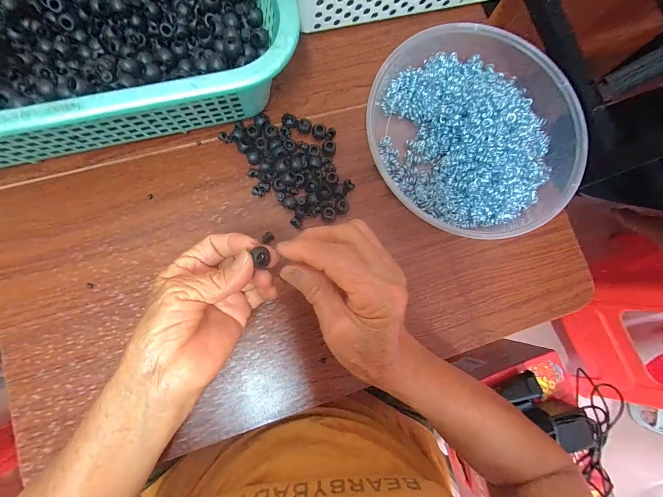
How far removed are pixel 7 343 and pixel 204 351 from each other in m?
0.218

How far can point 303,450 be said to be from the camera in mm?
274

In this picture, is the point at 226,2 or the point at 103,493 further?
the point at 226,2

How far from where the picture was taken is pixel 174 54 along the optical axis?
26.4 centimetres

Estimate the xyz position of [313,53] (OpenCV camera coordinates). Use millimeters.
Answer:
(-20, -222, 339)

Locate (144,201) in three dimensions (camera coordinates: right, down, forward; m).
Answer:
(-0.187, -0.047, 0.297)

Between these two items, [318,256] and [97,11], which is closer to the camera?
[318,256]

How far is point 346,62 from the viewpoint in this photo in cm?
34.6

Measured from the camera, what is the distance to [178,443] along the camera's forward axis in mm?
264

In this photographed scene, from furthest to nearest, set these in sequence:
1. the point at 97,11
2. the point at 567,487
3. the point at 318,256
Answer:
the point at 97,11 → the point at 567,487 → the point at 318,256

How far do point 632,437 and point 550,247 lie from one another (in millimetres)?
1167

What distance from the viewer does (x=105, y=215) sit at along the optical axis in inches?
11.40

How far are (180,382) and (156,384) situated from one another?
0.013 meters

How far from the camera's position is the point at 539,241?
32.9 cm

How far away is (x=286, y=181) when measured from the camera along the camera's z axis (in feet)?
0.967

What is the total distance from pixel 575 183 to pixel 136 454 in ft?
1.421

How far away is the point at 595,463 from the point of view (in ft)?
1.466

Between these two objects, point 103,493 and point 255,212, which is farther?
point 255,212

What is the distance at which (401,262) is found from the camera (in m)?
0.312

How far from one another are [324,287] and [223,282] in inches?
2.70

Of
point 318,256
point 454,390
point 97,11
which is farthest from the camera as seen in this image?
point 97,11

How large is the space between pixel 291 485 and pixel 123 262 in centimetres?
24.6

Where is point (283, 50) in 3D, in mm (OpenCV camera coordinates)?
(-35, -147, 221)
